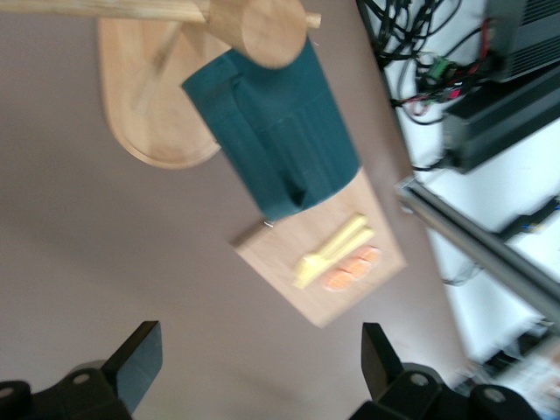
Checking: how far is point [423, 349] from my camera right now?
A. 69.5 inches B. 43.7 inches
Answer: B
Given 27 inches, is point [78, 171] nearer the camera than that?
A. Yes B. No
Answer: A
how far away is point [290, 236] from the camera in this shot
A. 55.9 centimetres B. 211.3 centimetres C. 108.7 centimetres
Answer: A
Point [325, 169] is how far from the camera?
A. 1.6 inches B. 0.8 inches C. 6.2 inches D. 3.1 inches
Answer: C
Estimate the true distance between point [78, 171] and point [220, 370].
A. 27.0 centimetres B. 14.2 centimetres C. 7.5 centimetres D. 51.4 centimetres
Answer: D
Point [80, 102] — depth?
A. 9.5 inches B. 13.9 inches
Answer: B
